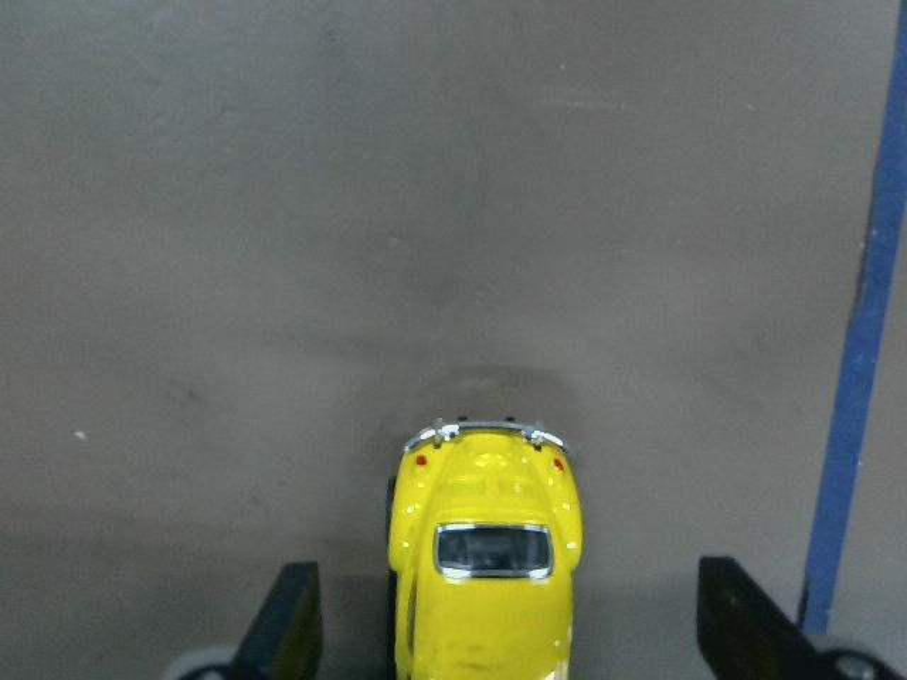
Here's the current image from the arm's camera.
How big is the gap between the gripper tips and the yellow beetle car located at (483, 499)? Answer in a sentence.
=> The yellow beetle car located at (483, 499) lies roughly 2.7 centimeters from the fingertips.
